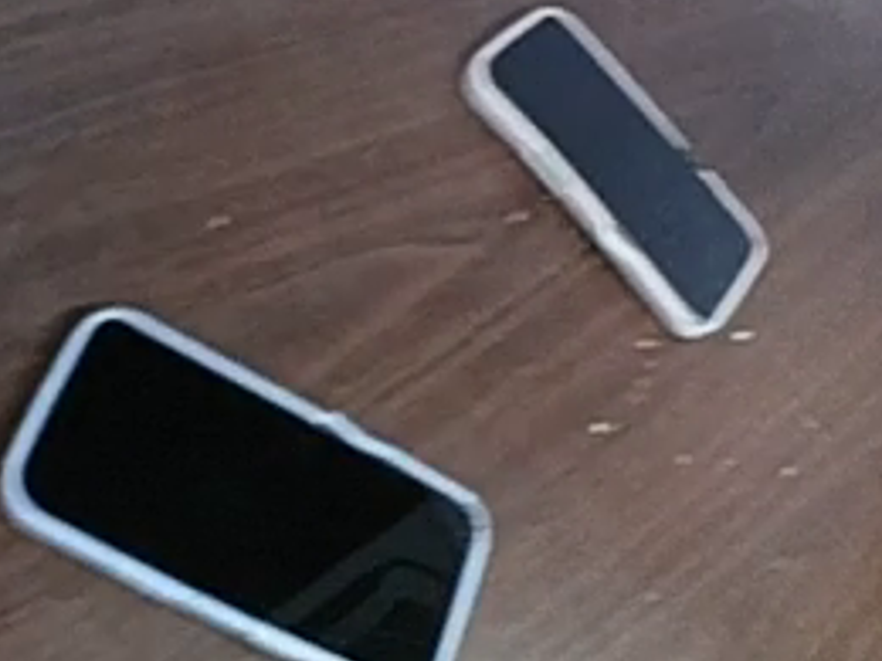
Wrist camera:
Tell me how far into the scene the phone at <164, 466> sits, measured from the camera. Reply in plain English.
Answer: The depth is 339 millimetres.
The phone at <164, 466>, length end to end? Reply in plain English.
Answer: That's around 156 millimetres.
